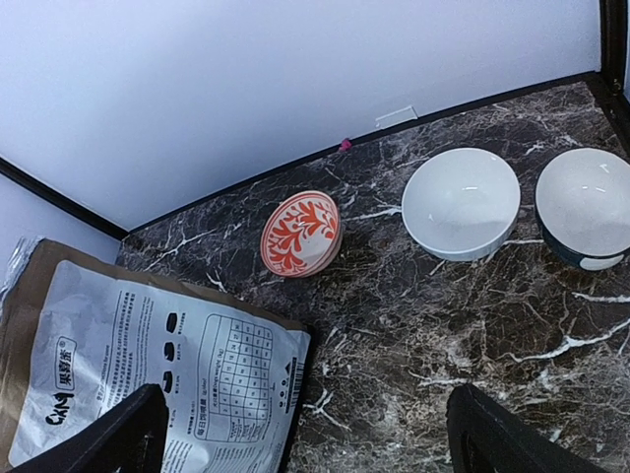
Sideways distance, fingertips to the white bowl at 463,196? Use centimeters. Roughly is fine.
Close to 16 centimeters right.
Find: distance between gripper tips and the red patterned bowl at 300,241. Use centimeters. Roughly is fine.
36 centimeters, roughly.
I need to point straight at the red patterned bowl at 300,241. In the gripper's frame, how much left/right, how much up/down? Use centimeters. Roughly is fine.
Shift 1 centimeter left and 11 centimeters down.
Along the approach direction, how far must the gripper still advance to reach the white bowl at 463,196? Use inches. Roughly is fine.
Close to 10 inches.
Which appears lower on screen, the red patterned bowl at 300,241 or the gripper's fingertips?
The gripper's fingertips are lower in the photo.
